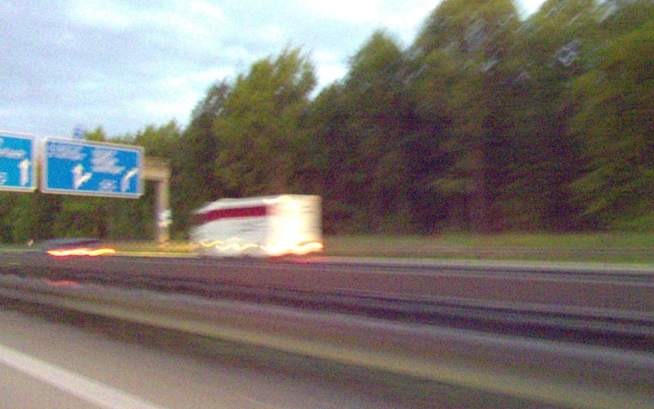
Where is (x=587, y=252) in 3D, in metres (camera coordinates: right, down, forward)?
(13.65, 2.46, 29.50)

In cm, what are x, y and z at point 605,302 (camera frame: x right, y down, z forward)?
(165, 56, 332)

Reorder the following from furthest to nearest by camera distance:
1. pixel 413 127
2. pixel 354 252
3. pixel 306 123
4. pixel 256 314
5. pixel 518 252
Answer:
pixel 306 123
pixel 413 127
pixel 354 252
pixel 518 252
pixel 256 314

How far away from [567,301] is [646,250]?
2966cm

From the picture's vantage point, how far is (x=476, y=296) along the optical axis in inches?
161

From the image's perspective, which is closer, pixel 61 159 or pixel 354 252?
pixel 354 252

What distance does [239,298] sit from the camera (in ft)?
28.8

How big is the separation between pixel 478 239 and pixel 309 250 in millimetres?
16295

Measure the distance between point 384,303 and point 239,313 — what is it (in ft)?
18.5

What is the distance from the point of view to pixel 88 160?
53.1 m

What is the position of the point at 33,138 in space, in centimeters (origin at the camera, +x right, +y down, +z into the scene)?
(-2412, -521, 5237)

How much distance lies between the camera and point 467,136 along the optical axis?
46100mm

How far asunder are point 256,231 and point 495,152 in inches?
900

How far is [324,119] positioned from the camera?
63.3m

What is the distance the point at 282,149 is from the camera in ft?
205

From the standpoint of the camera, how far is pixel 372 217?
5950 cm

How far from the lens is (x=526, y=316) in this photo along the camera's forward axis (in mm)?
5712

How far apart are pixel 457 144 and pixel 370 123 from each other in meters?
14.5

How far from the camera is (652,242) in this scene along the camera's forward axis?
2937 cm

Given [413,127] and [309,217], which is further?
[413,127]

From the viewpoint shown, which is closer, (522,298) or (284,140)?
(522,298)

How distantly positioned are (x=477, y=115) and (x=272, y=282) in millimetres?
42655

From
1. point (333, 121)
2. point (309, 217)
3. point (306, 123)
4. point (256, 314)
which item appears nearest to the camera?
point (256, 314)
